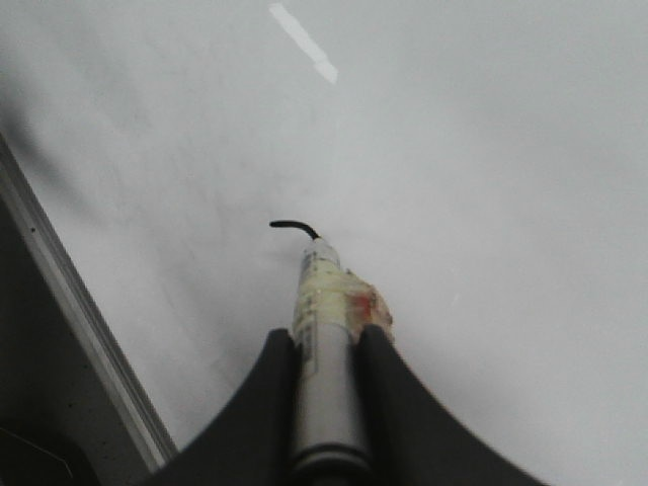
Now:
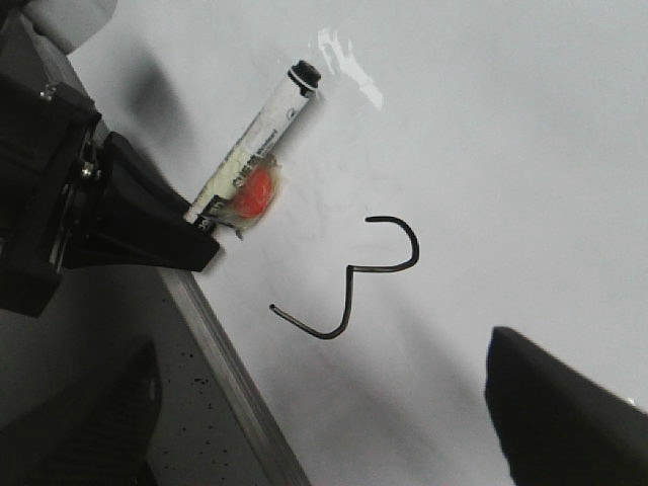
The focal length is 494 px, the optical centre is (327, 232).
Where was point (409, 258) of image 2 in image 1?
hidden
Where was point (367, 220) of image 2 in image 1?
[271, 225]
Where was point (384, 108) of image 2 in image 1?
[289, 99]
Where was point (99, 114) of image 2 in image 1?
moved
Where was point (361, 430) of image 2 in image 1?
hidden
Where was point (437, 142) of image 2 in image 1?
[346, 140]
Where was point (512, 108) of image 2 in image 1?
[425, 106]
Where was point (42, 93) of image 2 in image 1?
moved
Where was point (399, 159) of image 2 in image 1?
[305, 157]
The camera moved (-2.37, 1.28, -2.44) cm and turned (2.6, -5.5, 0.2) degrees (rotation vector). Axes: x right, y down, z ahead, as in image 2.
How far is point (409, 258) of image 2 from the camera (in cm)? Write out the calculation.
In image 1: hidden, so can't triangulate
Depth ≈ 23.5 cm
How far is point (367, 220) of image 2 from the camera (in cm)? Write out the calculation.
In image 1: (271, 225)
Lens distortion: small
Without the rotation = (271, 225) rotated by (-2.6, 5.5, -0.2) degrees = (319, 248)
Shift in x = 319 − 367 = -48 px
Pixels from centre = 319 − 327 = -8 px
Depth = (focal length × move right − pixels from centre × move ahead) ÷ shift = (494 × (-2.37) − (-8) × (-2.44)) ÷ (-48) = (-1170.78 − 19.52) ÷ (-48) = -1190.3 ÷ (-48) = 24.8 cm
